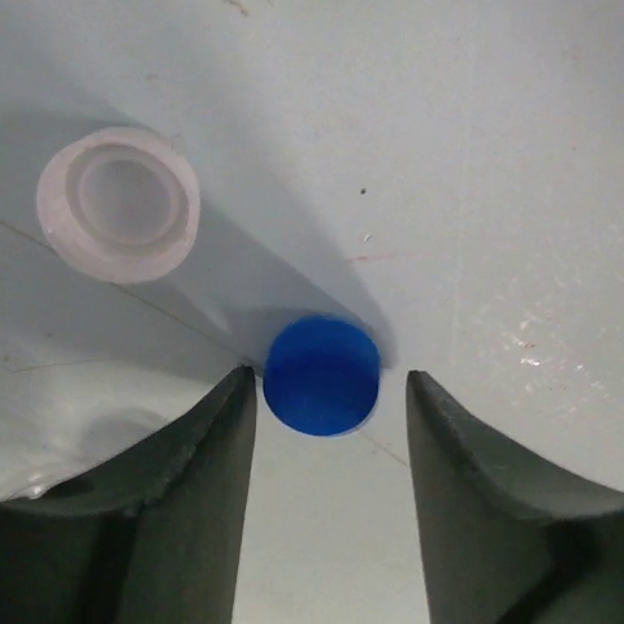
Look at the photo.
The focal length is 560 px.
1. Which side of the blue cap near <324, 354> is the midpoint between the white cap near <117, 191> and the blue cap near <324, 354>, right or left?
left
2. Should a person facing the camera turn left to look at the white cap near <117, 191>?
no
